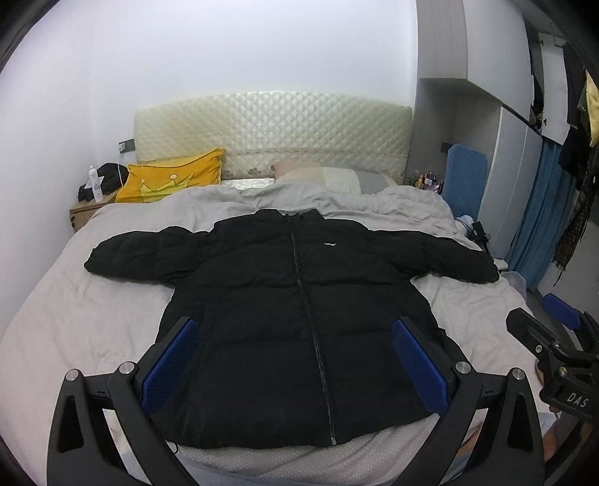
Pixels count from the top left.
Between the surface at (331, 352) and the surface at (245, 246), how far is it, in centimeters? 37.4 cm
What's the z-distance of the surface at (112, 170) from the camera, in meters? Looks like 1.161 m.
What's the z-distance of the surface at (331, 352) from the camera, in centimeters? The surface at (331, 352) sits about 34.0 cm away.
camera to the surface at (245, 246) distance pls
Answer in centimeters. The surface at (245, 246) sits about 61.1 cm away.
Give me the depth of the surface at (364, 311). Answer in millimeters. The depth is 427 mm.
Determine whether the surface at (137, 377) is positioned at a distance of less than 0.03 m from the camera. No.
